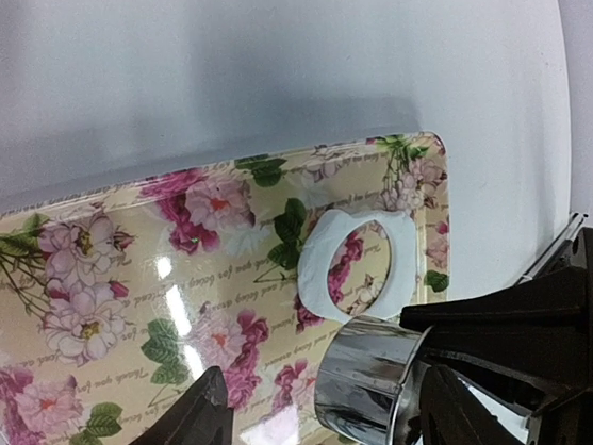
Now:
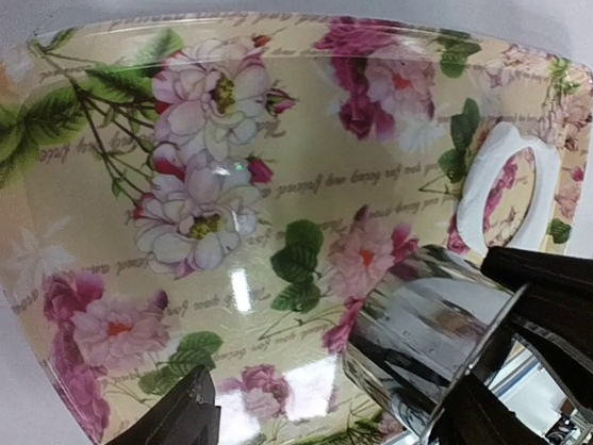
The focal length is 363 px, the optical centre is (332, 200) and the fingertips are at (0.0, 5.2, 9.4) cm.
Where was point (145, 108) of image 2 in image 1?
[36, 257]
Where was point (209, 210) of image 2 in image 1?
[90, 319]
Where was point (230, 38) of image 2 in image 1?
[76, 208]
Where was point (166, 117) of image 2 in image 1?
[50, 262]
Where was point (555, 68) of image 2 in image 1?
[387, 145]
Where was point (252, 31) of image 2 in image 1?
[89, 201]
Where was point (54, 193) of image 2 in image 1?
out of view
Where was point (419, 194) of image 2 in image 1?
[256, 285]
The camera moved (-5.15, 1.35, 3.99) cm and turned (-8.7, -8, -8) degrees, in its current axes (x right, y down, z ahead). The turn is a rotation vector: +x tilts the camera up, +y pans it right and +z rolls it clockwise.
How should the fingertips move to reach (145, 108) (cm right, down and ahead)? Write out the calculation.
In image 1: (36, 257)
Lens distortion: too large to triangulate
Depth by eye: about 8.4 cm
Right of the camera: about -4.9 cm
Down from the camera: about -2.4 cm
From the fingertips = (right, down, depth) - fingertips = (-4.9, -2.4, 8.4) - (0.0, 5.2, 9.4) = (-4.9, -7.6, -1.0) cm
Between the fingers? no
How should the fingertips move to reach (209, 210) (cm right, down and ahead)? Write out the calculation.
In image 1: (90, 319)
Lens distortion: too large to triangulate
Depth by eye: about 10.1 cm
Right of the camera: about -3.6 cm
Down from the camera: about 0.3 cm
From the fingertips = (right, down, depth) - fingertips = (-3.6, 0.3, 10.1) - (0.0, 5.2, 9.4) = (-3.6, -4.9, 0.7) cm
Between the fingers? no
